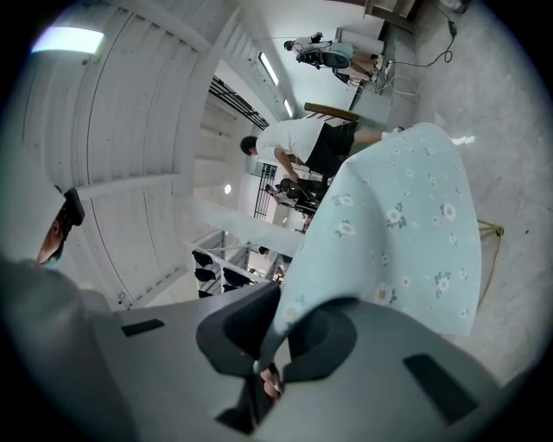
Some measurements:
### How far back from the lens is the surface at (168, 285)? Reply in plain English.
Its depth is about 195 cm.

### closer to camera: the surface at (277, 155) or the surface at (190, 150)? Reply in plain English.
The surface at (277, 155) is closer.

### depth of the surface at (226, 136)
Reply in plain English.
Its depth is about 644 cm.

